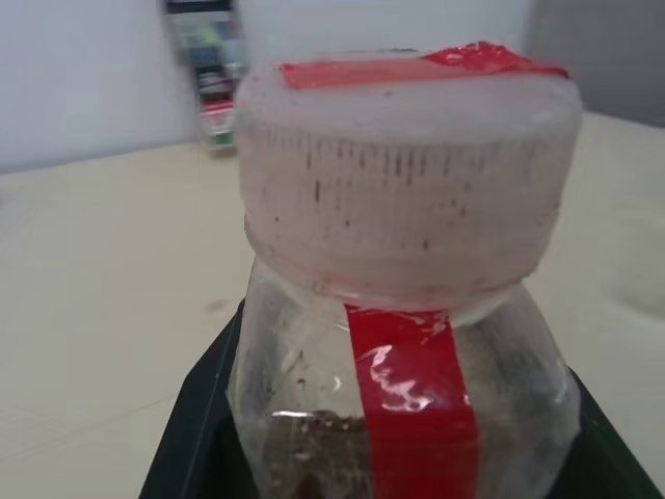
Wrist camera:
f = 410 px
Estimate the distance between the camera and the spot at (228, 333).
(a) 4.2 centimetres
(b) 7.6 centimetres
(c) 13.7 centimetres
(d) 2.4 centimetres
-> b
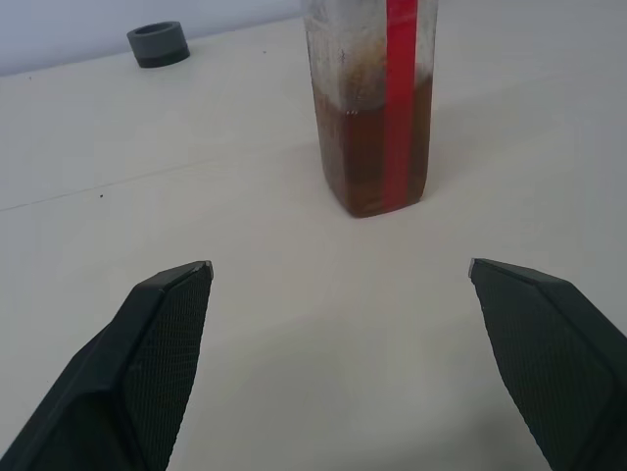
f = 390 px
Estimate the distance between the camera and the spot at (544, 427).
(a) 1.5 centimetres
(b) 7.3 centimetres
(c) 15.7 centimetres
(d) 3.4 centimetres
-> b
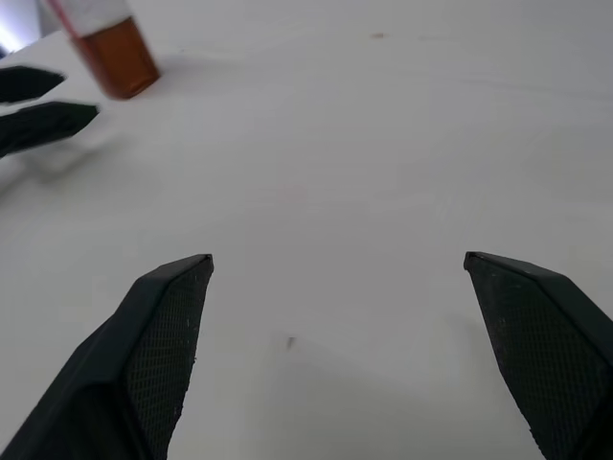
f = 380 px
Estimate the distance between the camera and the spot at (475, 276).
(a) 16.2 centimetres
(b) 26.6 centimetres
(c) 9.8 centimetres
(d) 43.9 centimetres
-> c
